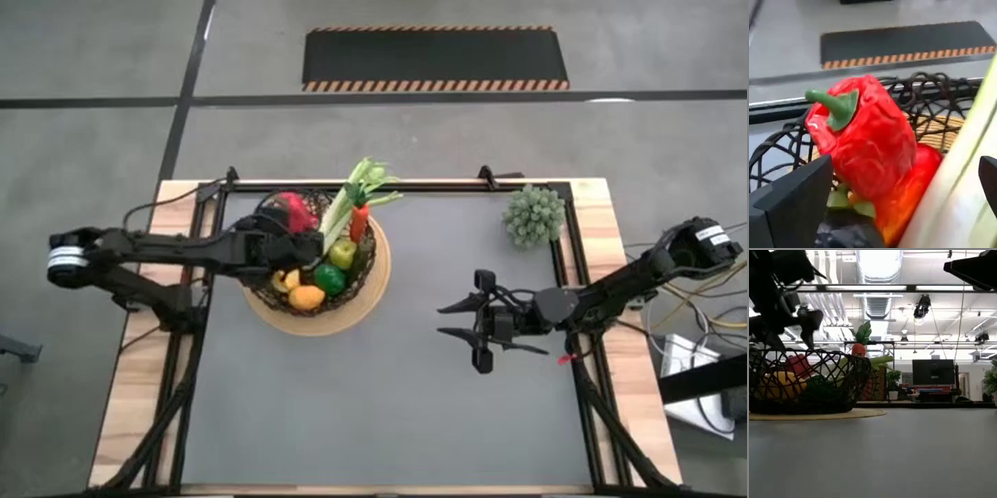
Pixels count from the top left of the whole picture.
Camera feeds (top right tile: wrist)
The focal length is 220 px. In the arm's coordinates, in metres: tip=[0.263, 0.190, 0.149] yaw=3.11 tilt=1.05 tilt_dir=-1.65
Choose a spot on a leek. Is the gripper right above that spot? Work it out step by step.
Leek: at (988, 138)
Going straight down, the gripper lands at: (893, 212)
Offset right in the picture ≈ 0.067 m
Offset up in the picture ≈ 0.042 m
Picture right, in the arm's axes = (cos(yaw), sin(yaw)) = (cos(3.11), sin(3.11)) = (-1.000, 0.032)
Picture up, in the arm's axes = (-sin(yaw), cos(yaw)) = (-0.032, -1.000)
Move = offset right * picture right + offset up * picture up = 0.067 * (-1.000, 0.032) + 0.042 * (-0.032, -1.000) = (-0.068, -0.040) m
Goal = tip + move = (0.263, 0.190) + (-0.068, -0.040) = (0.195, 0.150) m
Length of the move = sqrt((-0.068)^2 + (-0.040)^2) = 0.079 m
Lined up (within 0.02 m)? 0.079 >= 0.02, so no
